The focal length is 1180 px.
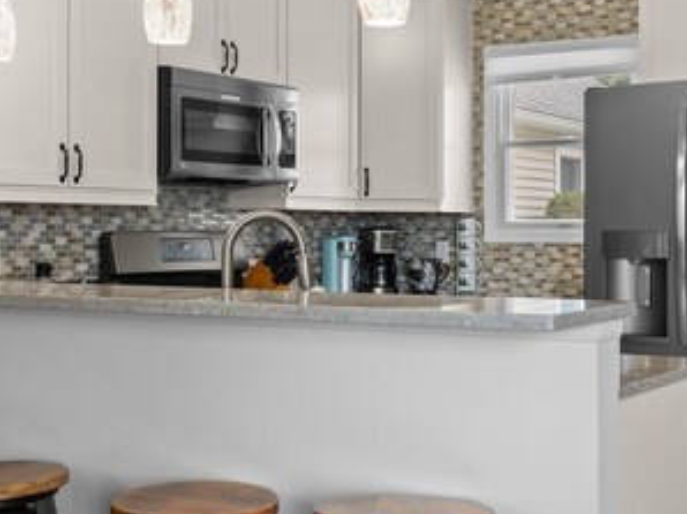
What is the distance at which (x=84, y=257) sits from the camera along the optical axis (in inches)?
176

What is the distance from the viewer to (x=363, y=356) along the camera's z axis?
2527mm

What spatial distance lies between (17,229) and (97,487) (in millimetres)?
1548

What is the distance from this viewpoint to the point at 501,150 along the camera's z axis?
5509 millimetres

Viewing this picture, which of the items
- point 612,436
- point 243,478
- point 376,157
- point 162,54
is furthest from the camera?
point 376,157

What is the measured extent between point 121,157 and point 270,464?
71.1 inches

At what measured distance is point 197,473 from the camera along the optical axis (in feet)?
9.08

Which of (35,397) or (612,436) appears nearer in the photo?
(612,436)

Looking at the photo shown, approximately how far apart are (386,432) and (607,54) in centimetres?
319

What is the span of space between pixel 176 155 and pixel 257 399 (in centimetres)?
178

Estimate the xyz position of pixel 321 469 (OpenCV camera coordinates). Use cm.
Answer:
(-4, 45, 258)

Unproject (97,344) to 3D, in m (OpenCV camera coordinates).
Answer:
(-0.58, 0.21, 2.92)

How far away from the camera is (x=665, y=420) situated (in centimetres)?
258

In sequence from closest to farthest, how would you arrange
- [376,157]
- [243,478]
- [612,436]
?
1. [612,436]
2. [243,478]
3. [376,157]

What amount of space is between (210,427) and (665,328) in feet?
6.88

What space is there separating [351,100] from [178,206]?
37.1 inches

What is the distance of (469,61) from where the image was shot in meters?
5.47

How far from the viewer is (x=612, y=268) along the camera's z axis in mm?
4349

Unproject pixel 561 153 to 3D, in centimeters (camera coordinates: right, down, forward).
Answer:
(101, -48, 541)

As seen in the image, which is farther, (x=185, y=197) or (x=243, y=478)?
(x=185, y=197)

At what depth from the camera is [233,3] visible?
4575 millimetres

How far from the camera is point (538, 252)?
212 inches

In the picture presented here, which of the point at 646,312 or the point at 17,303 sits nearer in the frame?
the point at 17,303
